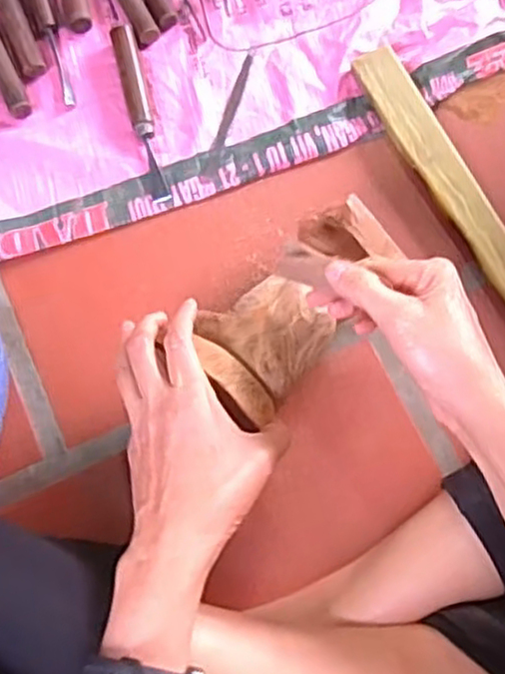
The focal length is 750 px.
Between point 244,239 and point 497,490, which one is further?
point 244,239

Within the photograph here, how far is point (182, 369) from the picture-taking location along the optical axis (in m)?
0.46

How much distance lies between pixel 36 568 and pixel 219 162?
1.138 feet

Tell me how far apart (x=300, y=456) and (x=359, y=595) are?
0.367 feet

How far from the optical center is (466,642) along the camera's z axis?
1.511ft

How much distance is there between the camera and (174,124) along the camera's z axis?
63.2cm

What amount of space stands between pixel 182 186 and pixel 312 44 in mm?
181

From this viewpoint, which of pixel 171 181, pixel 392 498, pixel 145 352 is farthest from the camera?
pixel 171 181

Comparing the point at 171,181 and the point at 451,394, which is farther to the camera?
the point at 171,181

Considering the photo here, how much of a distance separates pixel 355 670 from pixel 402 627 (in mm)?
39

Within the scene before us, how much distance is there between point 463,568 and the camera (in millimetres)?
468

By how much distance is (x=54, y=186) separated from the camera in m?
0.62

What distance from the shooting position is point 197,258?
60.5 centimetres

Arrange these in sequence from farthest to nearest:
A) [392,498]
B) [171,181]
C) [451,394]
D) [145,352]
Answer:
[171,181]
[392,498]
[145,352]
[451,394]

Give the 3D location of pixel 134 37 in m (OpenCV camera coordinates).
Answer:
(-0.106, -0.267, 0.644)

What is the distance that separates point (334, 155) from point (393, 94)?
7.4 centimetres

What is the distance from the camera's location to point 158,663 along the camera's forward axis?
39.4 cm

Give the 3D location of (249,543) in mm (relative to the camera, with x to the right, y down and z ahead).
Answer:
(-2, 146, 551)

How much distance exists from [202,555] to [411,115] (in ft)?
1.30

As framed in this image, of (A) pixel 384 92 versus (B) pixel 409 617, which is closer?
(B) pixel 409 617

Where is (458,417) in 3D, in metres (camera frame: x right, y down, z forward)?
(0.117, 0.045, 0.429)

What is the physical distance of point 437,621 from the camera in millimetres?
466

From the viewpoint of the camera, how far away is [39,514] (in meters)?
0.48
